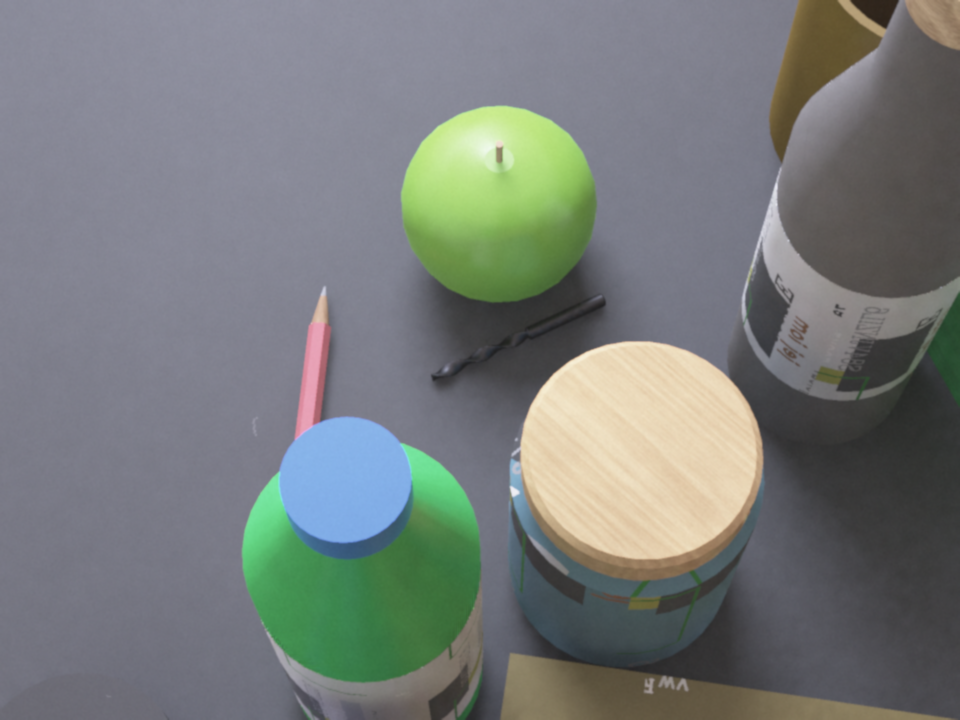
> Which is nearest the camera out of point (89, 46) and the bottle at (368, 577)?
the bottle at (368, 577)
> How far does the camera sit from the jar at (631, 502)? No need to be exact.
0.48m
> how far away is point (616, 550) from the camera in this shot
No need to be exact.
0.47m
> Straight-line distance, the jar at (631, 502) to the bottle at (368, 577)? No need to be exact.
0.09m
> So how far away from us is point (546, 230) in this picture? No need to be exact.
0.57m
> Let me know whether point (535, 161) is farther from the camera than 0.3m.
yes
> Give me the depth of point (429, 174). No need to be exact.
0.58m
